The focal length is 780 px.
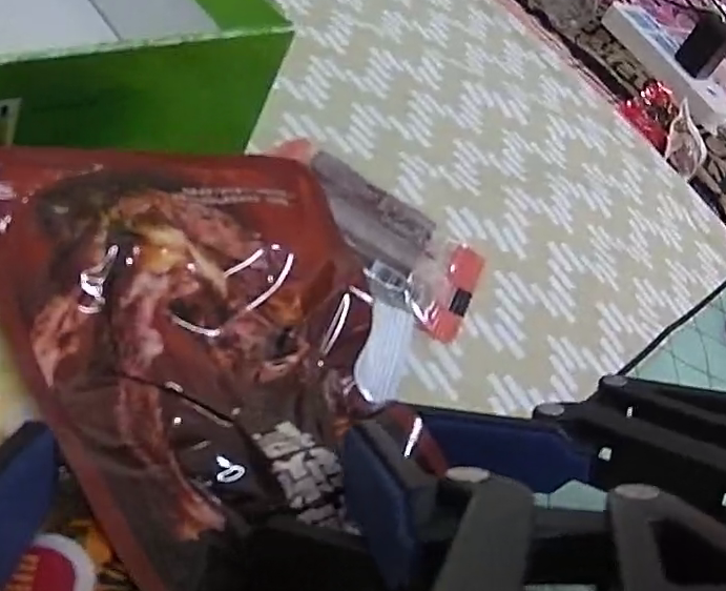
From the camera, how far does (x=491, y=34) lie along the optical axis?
469 mm

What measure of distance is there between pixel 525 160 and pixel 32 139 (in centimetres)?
25.6

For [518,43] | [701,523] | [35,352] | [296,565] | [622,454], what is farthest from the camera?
[518,43]

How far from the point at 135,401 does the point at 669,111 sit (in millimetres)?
675

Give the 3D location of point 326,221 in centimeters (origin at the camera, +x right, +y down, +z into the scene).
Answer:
(-1.0, -2.0, 21.5)

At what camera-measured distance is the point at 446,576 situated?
3.14 inches

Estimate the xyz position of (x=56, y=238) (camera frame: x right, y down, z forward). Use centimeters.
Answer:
(-7.2, -1.3, 17.4)

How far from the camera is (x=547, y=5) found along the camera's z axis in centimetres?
80.1

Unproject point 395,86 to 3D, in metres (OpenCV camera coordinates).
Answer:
(0.018, -0.101, 0.373)

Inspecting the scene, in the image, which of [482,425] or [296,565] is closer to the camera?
[296,565]

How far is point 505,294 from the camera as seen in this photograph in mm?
307

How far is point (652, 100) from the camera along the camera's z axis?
2.299ft

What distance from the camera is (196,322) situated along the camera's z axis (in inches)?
6.97

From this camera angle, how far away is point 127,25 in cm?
29.3

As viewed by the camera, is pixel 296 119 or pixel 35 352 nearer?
pixel 35 352

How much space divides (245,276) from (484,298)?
0.436 feet

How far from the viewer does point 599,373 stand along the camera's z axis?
301mm

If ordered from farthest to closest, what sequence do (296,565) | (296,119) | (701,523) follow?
(296,119), (296,565), (701,523)

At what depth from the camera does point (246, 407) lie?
6.68 inches

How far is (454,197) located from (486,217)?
0.054 ft

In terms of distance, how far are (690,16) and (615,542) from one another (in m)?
1.157

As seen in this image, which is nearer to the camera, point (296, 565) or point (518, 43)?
point (296, 565)

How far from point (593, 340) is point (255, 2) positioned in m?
0.186
